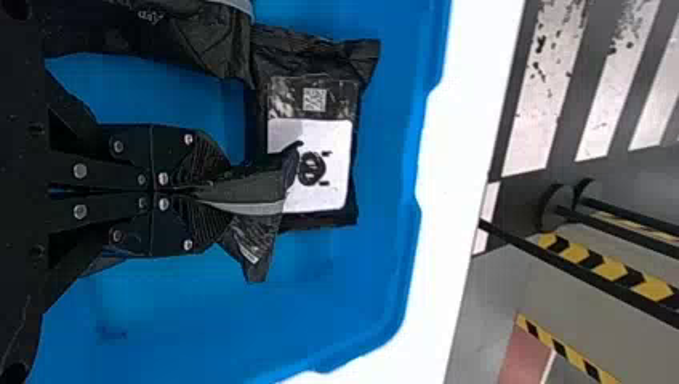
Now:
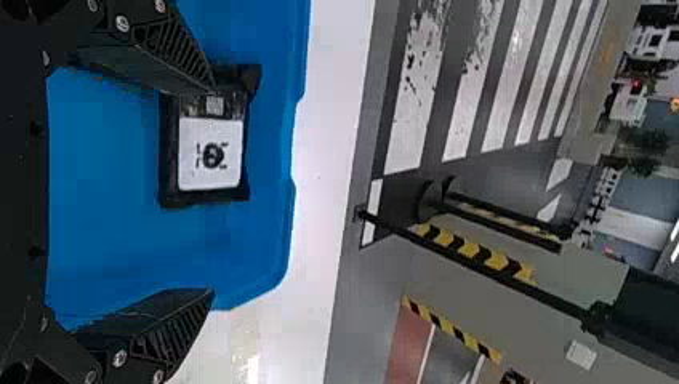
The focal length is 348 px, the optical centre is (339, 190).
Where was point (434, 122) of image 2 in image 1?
[567, 115]
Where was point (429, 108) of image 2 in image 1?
[562, 98]
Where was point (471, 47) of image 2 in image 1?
[623, 20]
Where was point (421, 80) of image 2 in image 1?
[553, 66]
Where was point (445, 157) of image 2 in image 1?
[580, 156]
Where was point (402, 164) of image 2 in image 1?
[525, 164]
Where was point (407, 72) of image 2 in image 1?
[535, 57]
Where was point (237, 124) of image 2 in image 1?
[344, 125]
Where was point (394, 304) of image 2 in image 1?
[507, 323]
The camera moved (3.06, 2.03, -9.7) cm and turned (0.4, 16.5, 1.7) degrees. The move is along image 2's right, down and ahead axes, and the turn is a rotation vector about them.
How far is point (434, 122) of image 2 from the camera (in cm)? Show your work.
Match in image 1: (567, 115)
Lens distortion: small
Without the rotation = (567, 115) rotated by (-0.4, -16.5, -1.7) degrees = (442, 122)
Shift in x = 442 - 434 = 8 px, too small to triangulate
Estimated depth ~ 227.6 cm
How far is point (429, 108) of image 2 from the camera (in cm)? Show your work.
Match in image 1: (562, 98)
Lens distortion: small
Without the rotation = (562, 98) rotated by (-0.4, -16.5, -1.7) degrees = (437, 107)
Shift in x = 437 - 429 = 8 px, too small to triangulate
Estimated depth ~ 217.3 cm
